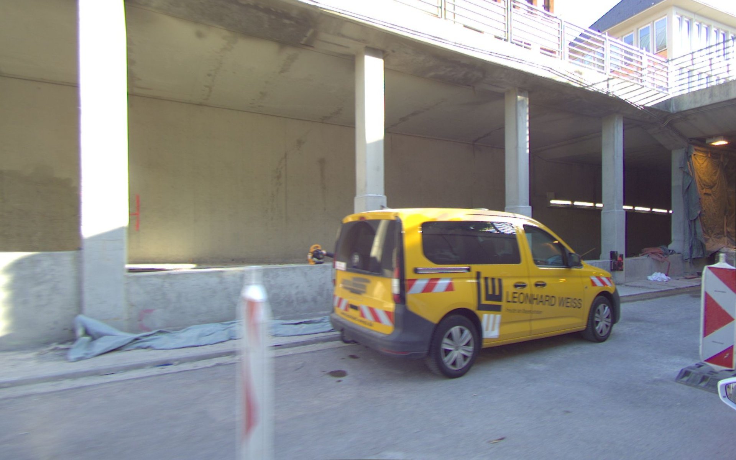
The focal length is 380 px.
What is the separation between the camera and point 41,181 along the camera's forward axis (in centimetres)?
825

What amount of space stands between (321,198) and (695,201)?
41.2 feet

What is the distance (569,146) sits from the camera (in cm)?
1537

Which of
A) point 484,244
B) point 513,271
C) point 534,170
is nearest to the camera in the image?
point 484,244

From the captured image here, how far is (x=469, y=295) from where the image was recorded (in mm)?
4061

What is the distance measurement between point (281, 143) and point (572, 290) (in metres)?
8.58

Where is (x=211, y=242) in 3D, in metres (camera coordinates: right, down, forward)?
(-4.23, 0.26, 10.03)

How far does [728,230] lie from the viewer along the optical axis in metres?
14.6

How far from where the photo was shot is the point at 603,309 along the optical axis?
17.7 feet

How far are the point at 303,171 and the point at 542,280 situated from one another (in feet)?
26.8

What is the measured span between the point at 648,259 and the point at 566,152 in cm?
566

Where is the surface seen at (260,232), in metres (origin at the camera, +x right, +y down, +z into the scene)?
(-3.12, 0.00, 10.68)

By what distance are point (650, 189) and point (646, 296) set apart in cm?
1580

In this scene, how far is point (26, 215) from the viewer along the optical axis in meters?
8.12

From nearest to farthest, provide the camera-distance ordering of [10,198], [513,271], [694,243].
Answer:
1. [513,271]
2. [10,198]
3. [694,243]

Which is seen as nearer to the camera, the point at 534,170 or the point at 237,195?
the point at 237,195

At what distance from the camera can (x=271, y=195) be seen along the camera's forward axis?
10863 mm

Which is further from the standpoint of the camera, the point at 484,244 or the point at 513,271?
the point at 513,271

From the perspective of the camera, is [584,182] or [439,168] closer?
[439,168]

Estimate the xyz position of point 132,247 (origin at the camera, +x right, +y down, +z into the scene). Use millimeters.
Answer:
(-5729, 328, 9057)

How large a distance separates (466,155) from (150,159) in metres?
10.6

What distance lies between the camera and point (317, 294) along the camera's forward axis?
647 cm

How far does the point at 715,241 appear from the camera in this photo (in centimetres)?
1308
